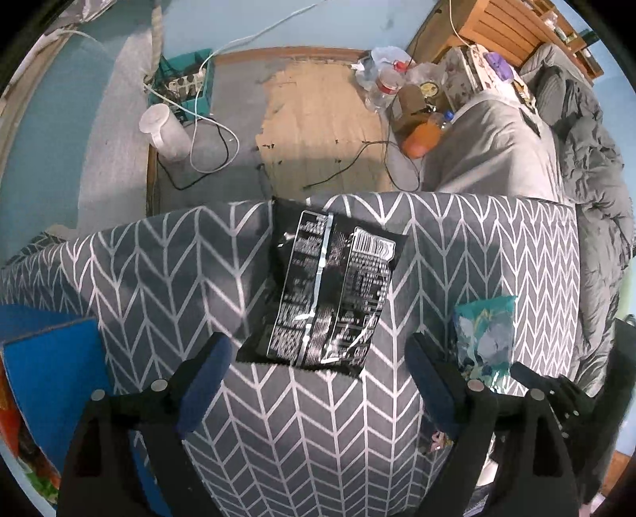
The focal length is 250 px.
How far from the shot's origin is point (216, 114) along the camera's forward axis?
0.83m

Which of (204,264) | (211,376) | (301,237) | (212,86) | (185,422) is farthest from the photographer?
(212,86)

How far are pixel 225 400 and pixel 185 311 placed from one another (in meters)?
0.08

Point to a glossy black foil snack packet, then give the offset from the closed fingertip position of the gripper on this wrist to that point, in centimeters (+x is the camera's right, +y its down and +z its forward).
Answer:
(326, 294), offset (0.6, -1.9, 1.2)

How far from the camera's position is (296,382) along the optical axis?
0.17m

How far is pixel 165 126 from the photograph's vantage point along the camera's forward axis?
1.922ft

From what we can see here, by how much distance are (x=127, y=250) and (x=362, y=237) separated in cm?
17.9

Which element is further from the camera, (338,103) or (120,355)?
(338,103)

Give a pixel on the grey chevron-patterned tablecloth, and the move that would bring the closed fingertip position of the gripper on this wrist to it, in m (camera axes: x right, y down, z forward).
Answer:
(167, 278), offset (-0.110, -0.026, 0.027)

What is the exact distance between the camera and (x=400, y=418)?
184 millimetres

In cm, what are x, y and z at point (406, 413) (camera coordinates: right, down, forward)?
(8.3, 13.4, 18.5)

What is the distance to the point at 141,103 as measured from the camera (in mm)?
614

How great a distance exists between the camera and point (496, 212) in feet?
0.65

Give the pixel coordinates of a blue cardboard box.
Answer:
(52, 366)

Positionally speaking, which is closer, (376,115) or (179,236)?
(179,236)

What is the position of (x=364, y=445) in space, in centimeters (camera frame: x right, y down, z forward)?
(4.4, 16.5, 17.9)

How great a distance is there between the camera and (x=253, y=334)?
154mm

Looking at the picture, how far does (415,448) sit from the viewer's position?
18.7 centimetres

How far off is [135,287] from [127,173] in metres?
0.77

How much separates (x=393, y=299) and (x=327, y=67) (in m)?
1.24
